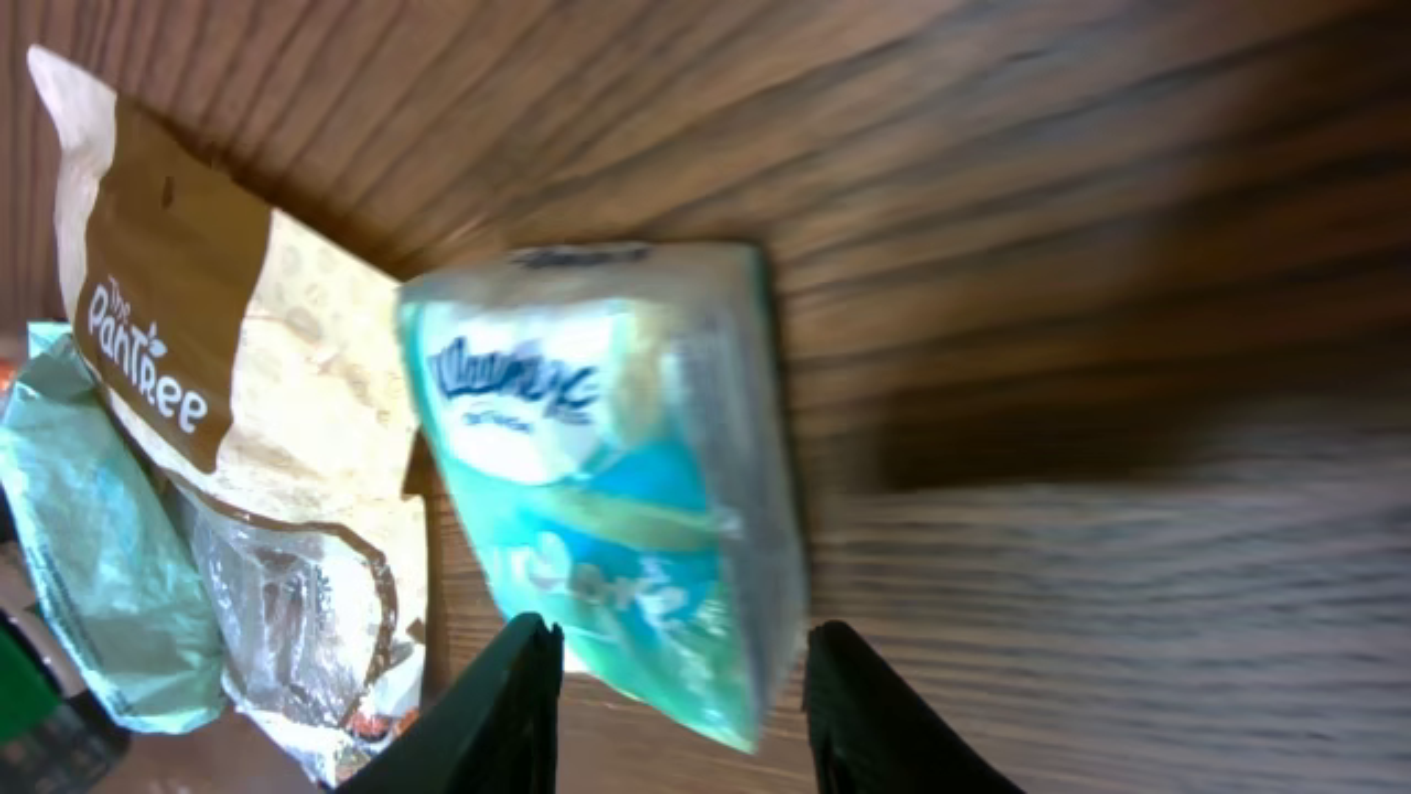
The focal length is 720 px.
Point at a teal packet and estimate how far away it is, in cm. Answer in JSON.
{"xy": [589, 362], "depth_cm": 8.8}
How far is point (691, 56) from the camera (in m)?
0.093
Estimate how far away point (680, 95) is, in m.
0.096
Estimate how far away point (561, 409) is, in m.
0.091
